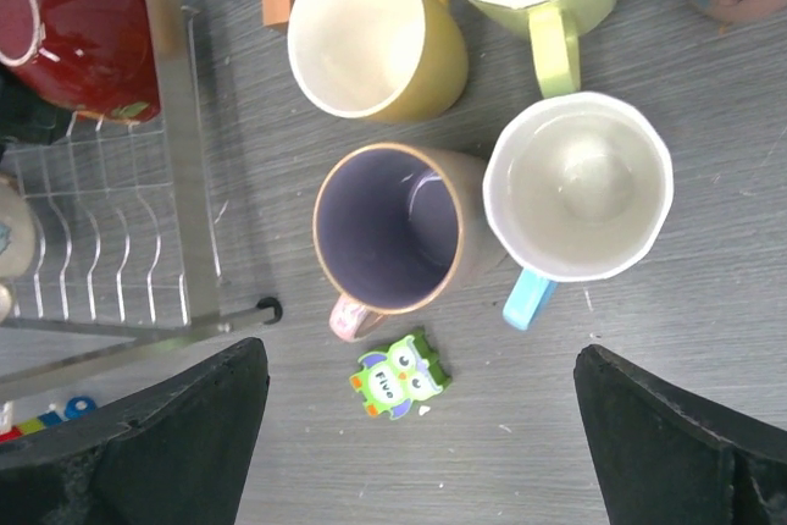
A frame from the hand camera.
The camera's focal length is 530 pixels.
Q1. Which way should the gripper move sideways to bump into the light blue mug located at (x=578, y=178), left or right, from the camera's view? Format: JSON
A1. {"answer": "right"}

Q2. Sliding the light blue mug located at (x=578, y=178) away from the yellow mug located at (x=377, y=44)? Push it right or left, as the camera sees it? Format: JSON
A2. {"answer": "right"}

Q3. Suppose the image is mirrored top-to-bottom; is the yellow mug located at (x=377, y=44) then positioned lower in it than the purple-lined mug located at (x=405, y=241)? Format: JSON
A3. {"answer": "yes"}

